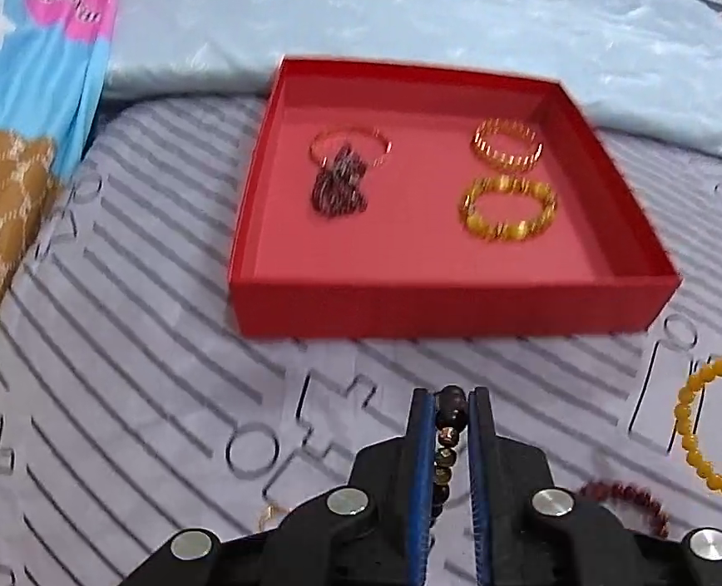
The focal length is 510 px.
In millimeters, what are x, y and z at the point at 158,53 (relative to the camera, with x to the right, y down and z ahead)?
(-189, -207, 396)

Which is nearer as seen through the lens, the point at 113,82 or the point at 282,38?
the point at 113,82

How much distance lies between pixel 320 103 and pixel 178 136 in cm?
12.1

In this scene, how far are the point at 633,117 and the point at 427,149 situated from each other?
0.698 feet

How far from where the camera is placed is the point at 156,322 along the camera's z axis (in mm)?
268

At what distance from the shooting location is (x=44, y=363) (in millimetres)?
244

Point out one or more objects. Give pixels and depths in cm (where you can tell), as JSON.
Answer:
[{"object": "dark chain", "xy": [339, 179]}, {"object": "small gold ring", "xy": [273, 512]}, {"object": "gold bead bracelet", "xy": [506, 210]}, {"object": "thin gold bangle", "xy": [506, 144]}, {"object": "dark red bead bracelet", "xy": [625, 495]}, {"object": "red tray", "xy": [450, 304], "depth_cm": 24.4}]

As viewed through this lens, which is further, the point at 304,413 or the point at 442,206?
the point at 442,206

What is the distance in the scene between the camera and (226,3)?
18.63 inches

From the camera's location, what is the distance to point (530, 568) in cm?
6.4

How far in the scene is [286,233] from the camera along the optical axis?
0.316 meters

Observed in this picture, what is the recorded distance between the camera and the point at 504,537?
7.0 cm

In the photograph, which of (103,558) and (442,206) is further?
(442,206)

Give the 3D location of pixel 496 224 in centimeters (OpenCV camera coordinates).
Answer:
(8.9, -4.5, 32.7)

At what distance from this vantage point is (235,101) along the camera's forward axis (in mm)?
413

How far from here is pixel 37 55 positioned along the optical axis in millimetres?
359

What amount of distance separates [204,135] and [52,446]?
0.262m

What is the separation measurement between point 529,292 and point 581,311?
0.133 ft
